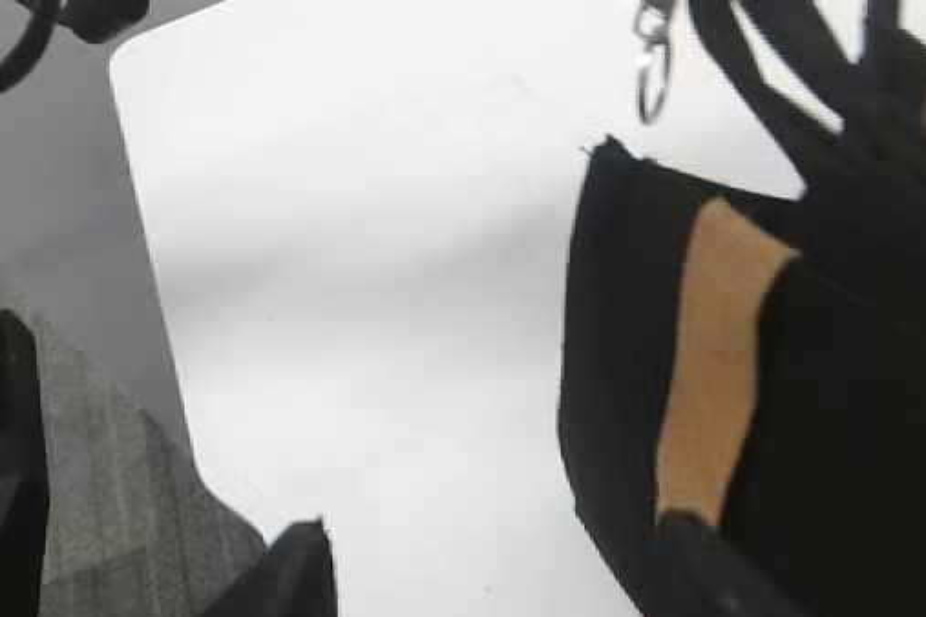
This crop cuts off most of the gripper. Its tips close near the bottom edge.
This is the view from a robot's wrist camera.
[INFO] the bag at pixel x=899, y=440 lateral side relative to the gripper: right
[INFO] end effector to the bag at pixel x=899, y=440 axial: 3.2 inches
